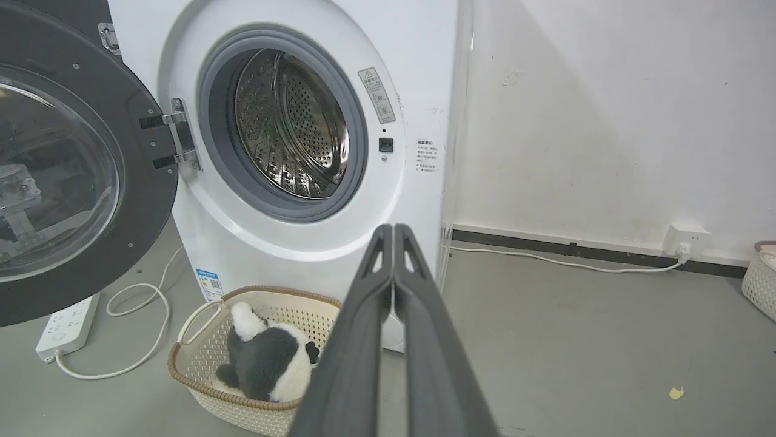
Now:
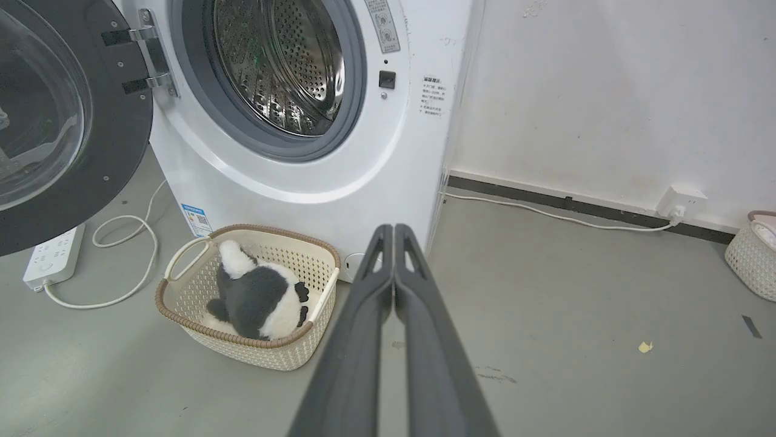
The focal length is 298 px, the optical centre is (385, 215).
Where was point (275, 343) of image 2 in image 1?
[286, 405]
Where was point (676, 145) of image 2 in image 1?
[668, 185]
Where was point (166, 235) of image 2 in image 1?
[178, 302]
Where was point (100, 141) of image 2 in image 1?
[129, 211]
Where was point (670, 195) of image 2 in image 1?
[672, 233]
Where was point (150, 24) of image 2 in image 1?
[181, 110]
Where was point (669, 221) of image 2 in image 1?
[677, 259]
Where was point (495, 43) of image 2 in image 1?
[482, 109]
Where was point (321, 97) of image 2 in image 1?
[328, 164]
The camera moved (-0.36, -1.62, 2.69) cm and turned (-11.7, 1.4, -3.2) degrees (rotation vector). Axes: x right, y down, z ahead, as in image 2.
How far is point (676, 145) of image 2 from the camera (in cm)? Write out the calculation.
Match in image 1: (668, 185)
Lens distortion: too large to triangulate
Depth ~ 78.0 cm
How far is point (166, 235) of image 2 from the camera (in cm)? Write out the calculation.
Match in image 1: (178, 302)
Lens distortion: small
With the camera's turn undone = (178, 302) rotated by (11.7, -1.4, 3.2) degrees = (171, 228)
Parallax in y = 228 - 235 = -7 px, too small to triangulate
Depth ~ 82.6 cm
